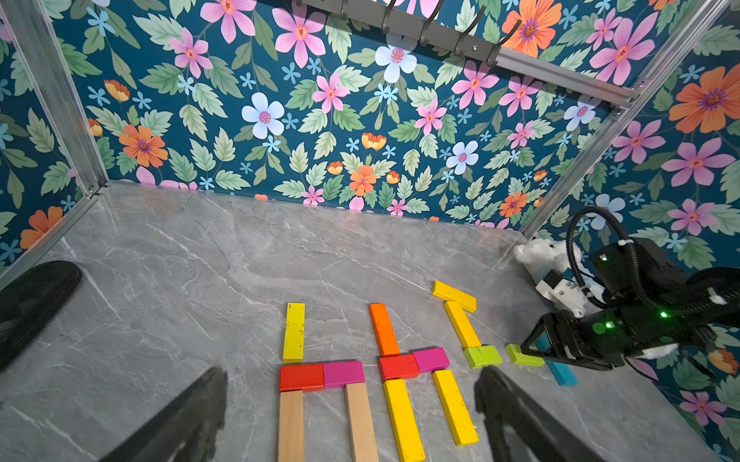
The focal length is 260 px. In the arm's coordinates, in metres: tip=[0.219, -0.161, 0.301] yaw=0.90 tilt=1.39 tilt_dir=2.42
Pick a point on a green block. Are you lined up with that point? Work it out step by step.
Green block: pixel (482, 356)
Where the gripper would land if lowered straight down: below the picture
Gap right in the picture ≈ 0.301 m
Gap up in the picture ≈ 0.189 m
Picture right, in the arm's axes = (cos(yaw), sin(yaw)) = (cos(0.90), sin(0.90)) = (0.622, 0.783)
Picture up, in the arm's axes = (-sin(yaw), cos(yaw)) = (-0.783, 0.622)
Move = gap right × picture right + gap up × picture up = 0.301 × (0.622, 0.783) + 0.189 × (-0.783, 0.622) = (0.039, 0.353) m
Goal = tip + move = (0.219, -0.161) + (0.039, 0.353) = (0.258, 0.192) m
Length of the move = √(0.039² + 0.353²) = 0.355 m
Lined up (within 0.02 m)? 0.355 ≥ 0.02, so no
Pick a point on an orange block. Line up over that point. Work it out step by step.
Orange block: pixel (383, 328)
Where the gripper would land if lowered straight down: below the picture
Gap right in the picture ≈ 0.121 m
Gap up in the picture ≈ 0.215 m
Picture right, in the arm's axes = (cos(yaw), sin(yaw)) = (cos(0.90), sin(0.90)) = (0.622, 0.783)
Picture up, in the arm's axes = (-sin(yaw), cos(yaw)) = (-0.783, 0.622)
Move = gap right × picture right + gap up × picture up = 0.121 × (0.622, 0.783) + 0.215 × (-0.783, 0.622) = (-0.093, 0.228) m
Goal = tip + move = (0.219, -0.161) + (-0.093, 0.228) = (0.126, 0.067) m
Length of the move = √((-0.093)² + 0.228²) = 0.246 m
Lined up before moving (within 0.02 m)? 0.246 ≥ 0.02, so no
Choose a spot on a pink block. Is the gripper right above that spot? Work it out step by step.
Pink block: pixel (344, 374)
Where the gripper would land if lowered straight down: below the picture
Gap right in the picture ≈ 0.055 m
Gap up in the picture ≈ 0.135 m
Picture right, in the arm's axes = (cos(yaw), sin(yaw)) = (cos(0.90), sin(0.90)) = (0.622, 0.783)
Picture up, in the arm's axes = (-sin(yaw), cos(yaw)) = (-0.783, 0.622)
Move = gap right × picture right + gap up × picture up = 0.055 × (0.622, 0.783) + 0.135 × (-0.783, 0.622) = (-0.071, 0.127) m
Goal = tip + move = (0.219, -0.161) + (-0.071, 0.127) = (0.148, -0.034) m
Length of the move = √((-0.071)² + 0.127²) = 0.145 m
Lined up (within 0.02 m)? 0.145 ≥ 0.02, so no
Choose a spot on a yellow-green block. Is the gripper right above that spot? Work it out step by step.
Yellow-green block: pixel (295, 331)
Where the gripper would land if lowered straight down: below the picture
Gap right in the picture ≈ -0.026 m
Gap up in the picture ≈ 0.187 m
Picture right, in the arm's axes = (cos(yaw), sin(yaw)) = (cos(0.90), sin(0.90)) = (0.622, 0.783)
Picture up, in the arm's axes = (-sin(yaw), cos(yaw)) = (-0.783, 0.622)
Move = gap right × picture right + gap up × picture up = -0.026 × (0.622, 0.783) + 0.187 × (-0.783, 0.622) = (-0.163, 0.096) m
Goal = tip + move = (0.219, -0.161) + (-0.163, 0.096) = (0.056, -0.065) m
Length of the move = √((-0.163)² + 0.096²) = 0.189 m
Lined up (within 0.02 m)? 0.189 ≥ 0.02, so no
